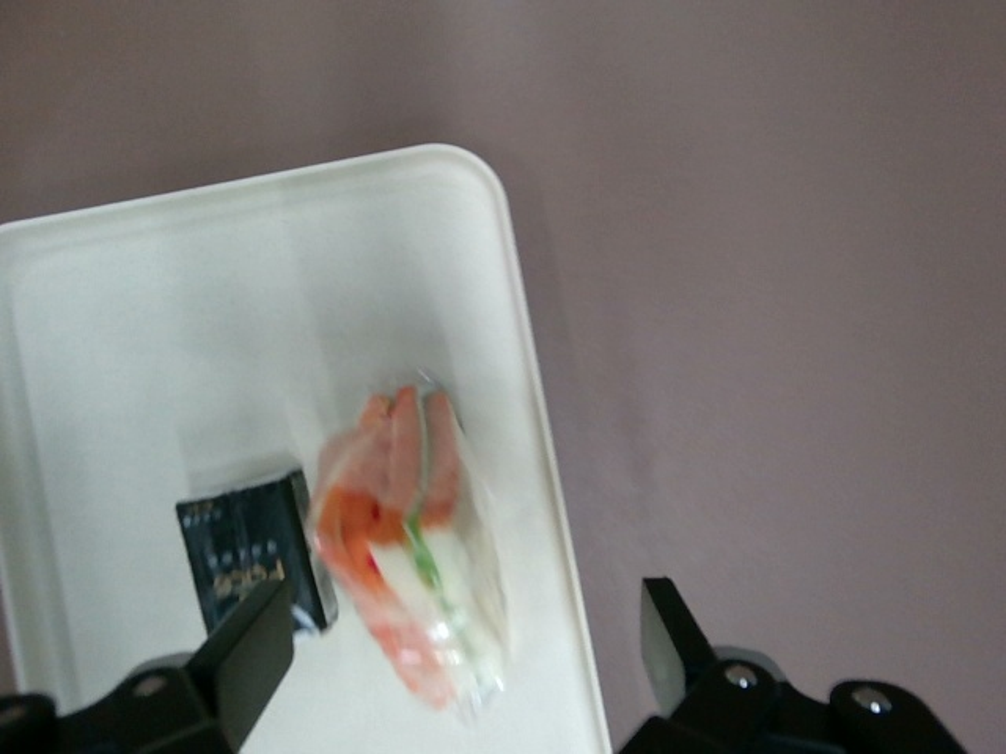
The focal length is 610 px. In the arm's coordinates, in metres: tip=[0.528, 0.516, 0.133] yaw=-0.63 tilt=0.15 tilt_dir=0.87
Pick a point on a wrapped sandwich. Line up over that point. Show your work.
Wrapped sandwich: pixel (412, 542)
Where the gripper would land: (489, 493)
Gap right in the image ≈ -0.020 m
Gap up in the image ≈ 0.002 m
Image right, in the arm's axes = (cos(yaw), sin(yaw)) = (cos(-0.63), sin(-0.63)) = (0.808, -0.589)
Image up, in the arm's axes = (-sin(yaw), cos(yaw)) = (0.589, 0.808)
Move = gap right × image right + gap up × image up = -0.020 × (0.808, -0.589) + 0.002 × (0.589, 0.808) = (-0.015, 0.013) m
Target = tip + move = (0.528, 0.516) + (-0.015, 0.013) = (0.513, 0.529) m
Distance to move = √((-0.015)² + 0.013²) = 0.01985 m
Lined up before the move (within 0.02 m)? 0.01985 < 0.02, so yes
